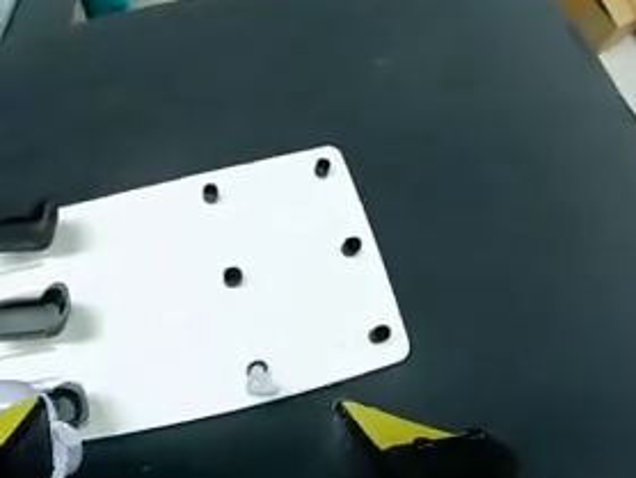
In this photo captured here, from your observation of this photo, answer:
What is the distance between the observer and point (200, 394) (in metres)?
0.28

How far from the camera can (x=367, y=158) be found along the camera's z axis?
0.36 m

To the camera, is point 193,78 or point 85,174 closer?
point 85,174

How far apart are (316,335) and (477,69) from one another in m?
0.29

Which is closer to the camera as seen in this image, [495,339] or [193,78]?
[495,339]

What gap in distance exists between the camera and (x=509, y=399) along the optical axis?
0.32 metres

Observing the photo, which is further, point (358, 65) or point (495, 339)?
point (358, 65)

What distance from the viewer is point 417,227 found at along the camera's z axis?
34.9 centimetres

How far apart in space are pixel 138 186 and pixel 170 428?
170 mm

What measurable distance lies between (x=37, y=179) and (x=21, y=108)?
0.250ft

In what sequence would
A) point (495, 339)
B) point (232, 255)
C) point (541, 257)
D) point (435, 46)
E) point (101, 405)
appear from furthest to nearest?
point (435, 46) → point (541, 257) → point (495, 339) → point (232, 255) → point (101, 405)

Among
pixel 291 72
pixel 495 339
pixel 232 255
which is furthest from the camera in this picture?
pixel 291 72

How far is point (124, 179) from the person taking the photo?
0.32 m

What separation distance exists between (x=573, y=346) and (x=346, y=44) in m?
0.32

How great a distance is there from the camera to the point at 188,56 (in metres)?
0.38

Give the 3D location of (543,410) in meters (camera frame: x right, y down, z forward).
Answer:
(0.174, 0.123, 0.317)

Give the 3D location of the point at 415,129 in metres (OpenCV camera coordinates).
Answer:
(0.082, -0.087, 0.383)

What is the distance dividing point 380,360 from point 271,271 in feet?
0.30

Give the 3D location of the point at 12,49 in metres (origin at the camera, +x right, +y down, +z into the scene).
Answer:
(-0.273, -0.180, 0.355)

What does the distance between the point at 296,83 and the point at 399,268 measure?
170 mm

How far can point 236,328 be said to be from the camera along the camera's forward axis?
293 mm

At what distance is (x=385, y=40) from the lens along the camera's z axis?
16.45 inches

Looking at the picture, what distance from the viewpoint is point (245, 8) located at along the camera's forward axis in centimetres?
40.8
